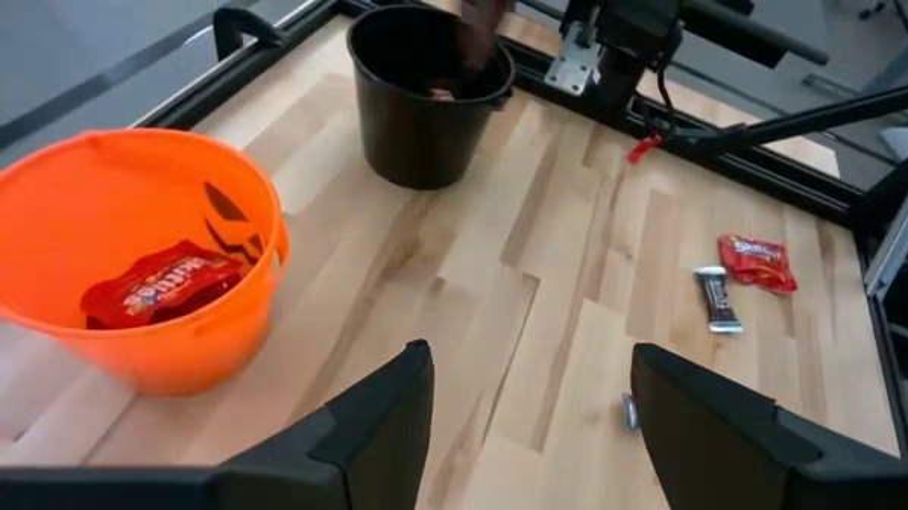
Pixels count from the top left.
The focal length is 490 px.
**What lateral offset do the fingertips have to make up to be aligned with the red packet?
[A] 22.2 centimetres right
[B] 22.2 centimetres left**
B

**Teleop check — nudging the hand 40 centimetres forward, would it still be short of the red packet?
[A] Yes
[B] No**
B

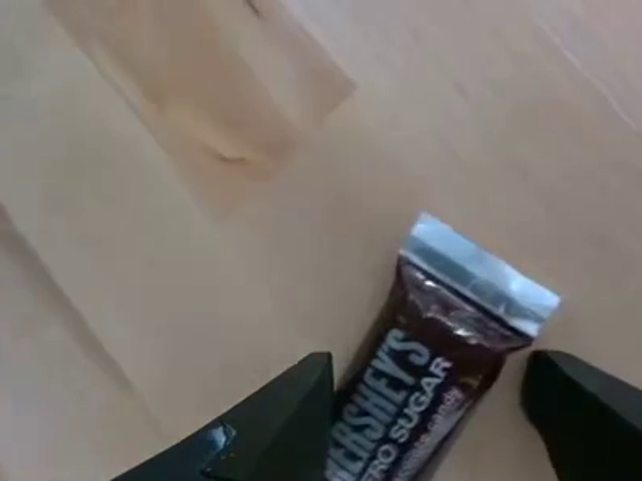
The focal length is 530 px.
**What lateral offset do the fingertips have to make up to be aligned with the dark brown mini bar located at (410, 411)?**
0.9 centimetres left.

